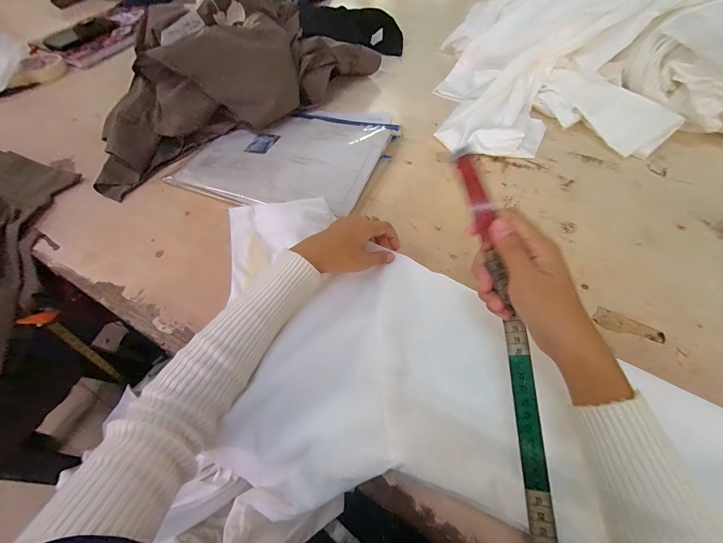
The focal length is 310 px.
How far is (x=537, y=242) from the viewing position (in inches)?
9.24

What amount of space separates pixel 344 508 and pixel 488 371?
268mm

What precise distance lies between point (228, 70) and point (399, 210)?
0.370m

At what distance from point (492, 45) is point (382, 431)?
665 millimetres

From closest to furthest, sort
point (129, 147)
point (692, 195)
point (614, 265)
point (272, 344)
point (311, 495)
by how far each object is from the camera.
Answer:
point (311, 495), point (272, 344), point (614, 265), point (692, 195), point (129, 147)

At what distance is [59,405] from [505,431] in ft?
2.800

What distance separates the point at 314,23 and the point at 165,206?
0.534m

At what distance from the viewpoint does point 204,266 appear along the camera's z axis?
1.319 ft

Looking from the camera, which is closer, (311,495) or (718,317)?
(311,495)

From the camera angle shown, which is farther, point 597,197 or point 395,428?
point 597,197

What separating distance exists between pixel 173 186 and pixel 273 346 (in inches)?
13.61

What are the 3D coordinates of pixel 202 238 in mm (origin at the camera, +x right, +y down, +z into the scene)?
(-223, -46, 431)

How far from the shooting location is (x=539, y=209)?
1.418 ft

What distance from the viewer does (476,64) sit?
0.592 m

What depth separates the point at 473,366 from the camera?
310 millimetres

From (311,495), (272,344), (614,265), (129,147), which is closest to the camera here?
(311,495)

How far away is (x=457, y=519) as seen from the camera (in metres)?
0.256

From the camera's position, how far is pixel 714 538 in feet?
0.561

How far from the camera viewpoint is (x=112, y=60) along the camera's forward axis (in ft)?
2.566

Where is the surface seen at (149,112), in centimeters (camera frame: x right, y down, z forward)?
(-36.0, -27.0, 52.5)

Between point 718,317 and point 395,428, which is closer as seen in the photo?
point 395,428

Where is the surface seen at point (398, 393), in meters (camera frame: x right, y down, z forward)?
(0.035, 0.115, 0.293)

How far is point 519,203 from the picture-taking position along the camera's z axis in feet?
1.441
